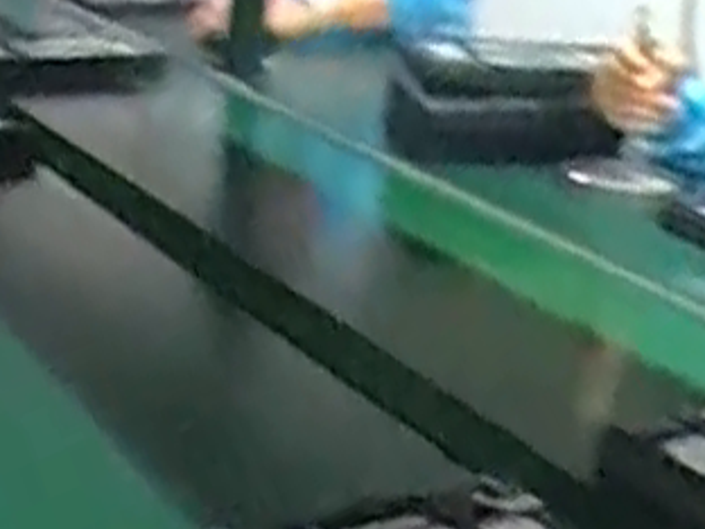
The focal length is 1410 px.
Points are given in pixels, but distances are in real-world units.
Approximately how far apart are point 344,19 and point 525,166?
1.645ft

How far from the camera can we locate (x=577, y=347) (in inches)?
60.28

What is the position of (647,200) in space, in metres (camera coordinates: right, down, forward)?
(0.290, -0.063, 1.378)

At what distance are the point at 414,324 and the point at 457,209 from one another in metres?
0.186

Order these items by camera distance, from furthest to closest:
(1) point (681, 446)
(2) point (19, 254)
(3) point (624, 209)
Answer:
(3) point (624, 209) > (2) point (19, 254) > (1) point (681, 446)

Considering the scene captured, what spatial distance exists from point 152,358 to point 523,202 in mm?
436

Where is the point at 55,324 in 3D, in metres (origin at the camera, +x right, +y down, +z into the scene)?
(-0.268, 0.054, 1.282)

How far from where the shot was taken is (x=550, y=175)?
1.477 meters

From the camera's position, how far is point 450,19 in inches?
89.51

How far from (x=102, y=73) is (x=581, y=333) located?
26.46 inches

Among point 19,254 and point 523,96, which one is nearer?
point 19,254

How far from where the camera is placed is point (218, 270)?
133.8cm

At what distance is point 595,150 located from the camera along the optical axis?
1444 millimetres

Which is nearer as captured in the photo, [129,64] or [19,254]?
[19,254]

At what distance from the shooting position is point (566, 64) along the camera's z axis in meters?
1.420

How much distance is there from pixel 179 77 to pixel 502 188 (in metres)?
0.477

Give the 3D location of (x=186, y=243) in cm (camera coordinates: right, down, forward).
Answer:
(-15.7, -2.0, 134.3)

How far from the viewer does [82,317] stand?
1.292m

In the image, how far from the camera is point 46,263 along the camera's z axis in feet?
4.157

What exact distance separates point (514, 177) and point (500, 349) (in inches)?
8.32

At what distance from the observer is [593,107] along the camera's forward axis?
1401 mm

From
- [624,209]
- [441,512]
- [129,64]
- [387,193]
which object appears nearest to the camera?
[441,512]

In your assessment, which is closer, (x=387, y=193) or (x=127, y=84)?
(x=387, y=193)
